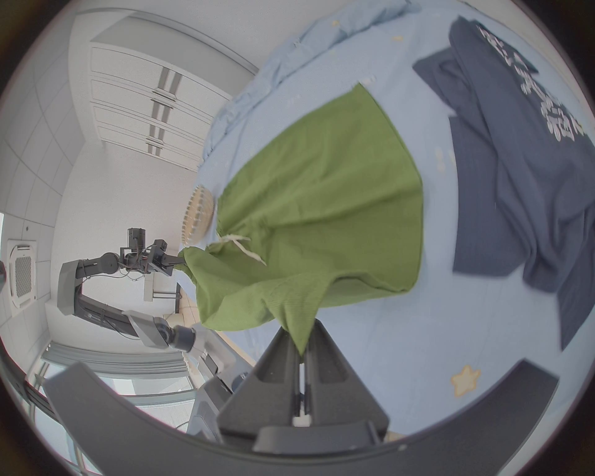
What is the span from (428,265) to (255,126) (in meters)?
0.65

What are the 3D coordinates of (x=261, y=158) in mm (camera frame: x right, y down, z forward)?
(-92, -212, 393)

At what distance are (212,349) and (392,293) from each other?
1.630ft

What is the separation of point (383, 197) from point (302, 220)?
11.2cm

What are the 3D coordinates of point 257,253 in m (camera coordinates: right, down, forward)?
(-0.079, 0.029, 0.315)

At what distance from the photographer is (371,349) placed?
156mm

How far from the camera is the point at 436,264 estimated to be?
0.13 meters

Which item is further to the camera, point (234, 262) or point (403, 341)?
point (234, 262)

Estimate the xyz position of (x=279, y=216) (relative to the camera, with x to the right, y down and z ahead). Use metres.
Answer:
(-0.027, -0.036, 0.253)

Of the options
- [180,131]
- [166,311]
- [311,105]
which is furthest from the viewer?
[166,311]

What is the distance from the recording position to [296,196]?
23.6 cm

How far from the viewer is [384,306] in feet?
0.52

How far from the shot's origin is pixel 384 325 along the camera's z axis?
154 mm

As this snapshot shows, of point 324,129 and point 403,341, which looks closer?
point 403,341

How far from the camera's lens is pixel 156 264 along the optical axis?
0.35 meters

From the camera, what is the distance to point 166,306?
267.3cm

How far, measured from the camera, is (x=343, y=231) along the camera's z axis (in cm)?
20.8

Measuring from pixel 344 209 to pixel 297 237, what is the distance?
94mm

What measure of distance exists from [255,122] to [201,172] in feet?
2.57

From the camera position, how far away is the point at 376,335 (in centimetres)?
15.6

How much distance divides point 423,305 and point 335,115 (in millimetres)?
328

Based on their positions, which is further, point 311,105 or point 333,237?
point 311,105

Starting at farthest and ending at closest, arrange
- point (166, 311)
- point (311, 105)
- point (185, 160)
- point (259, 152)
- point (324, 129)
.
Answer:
point (166, 311) → point (185, 160) → point (259, 152) → point (311, 105) → point (324, 129)
